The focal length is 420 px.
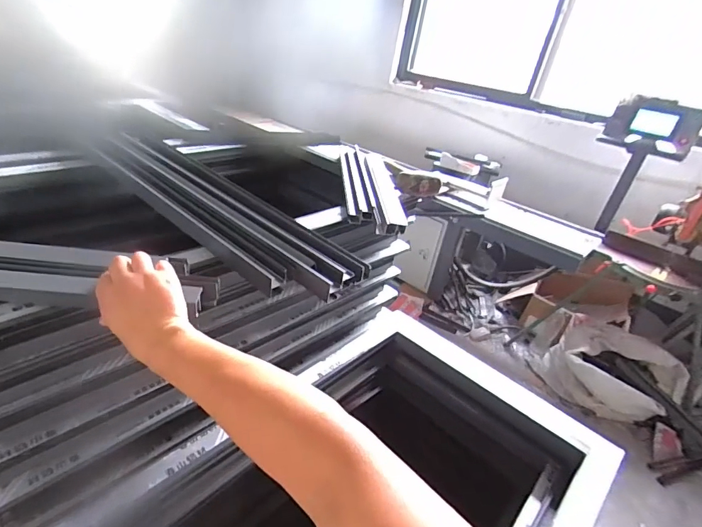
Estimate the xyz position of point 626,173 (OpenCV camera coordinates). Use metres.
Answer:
(1.492, -0.490, 2.451)

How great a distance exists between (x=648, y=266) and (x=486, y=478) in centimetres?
155.6

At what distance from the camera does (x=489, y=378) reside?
1.032 m

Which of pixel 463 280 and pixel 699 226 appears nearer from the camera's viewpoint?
pixel 699 226

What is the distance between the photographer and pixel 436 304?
2.773m

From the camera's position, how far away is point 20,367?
1.668ft

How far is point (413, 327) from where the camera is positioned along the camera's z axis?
1155 mm

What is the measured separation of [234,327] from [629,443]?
2157 mm

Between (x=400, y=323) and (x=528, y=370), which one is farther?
(x=528, y=370)

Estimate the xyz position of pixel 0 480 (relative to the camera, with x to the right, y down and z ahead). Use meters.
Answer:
(-0.522, 0.324, 0.577)

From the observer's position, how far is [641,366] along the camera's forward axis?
7.276 feet

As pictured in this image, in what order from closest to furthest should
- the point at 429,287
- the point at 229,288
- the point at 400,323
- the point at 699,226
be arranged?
the point at 229,288, the point at 400,323, the point at 699,226, the point at 429,287

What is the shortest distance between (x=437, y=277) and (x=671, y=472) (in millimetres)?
1386

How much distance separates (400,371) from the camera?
1124 mm

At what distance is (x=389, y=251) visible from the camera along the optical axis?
1.107m

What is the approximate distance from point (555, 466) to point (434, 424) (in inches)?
11.32

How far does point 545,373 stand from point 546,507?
5.596 feet

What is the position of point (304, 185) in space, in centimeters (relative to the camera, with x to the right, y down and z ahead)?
(-14.1, -23.2, 123.4)

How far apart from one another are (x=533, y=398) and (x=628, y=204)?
2.059 metres

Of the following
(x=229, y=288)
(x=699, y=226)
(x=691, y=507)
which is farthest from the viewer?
(x=699, y=226)

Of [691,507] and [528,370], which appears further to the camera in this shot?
[528,370]

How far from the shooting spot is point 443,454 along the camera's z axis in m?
1.089

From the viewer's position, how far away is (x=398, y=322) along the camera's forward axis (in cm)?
118.2
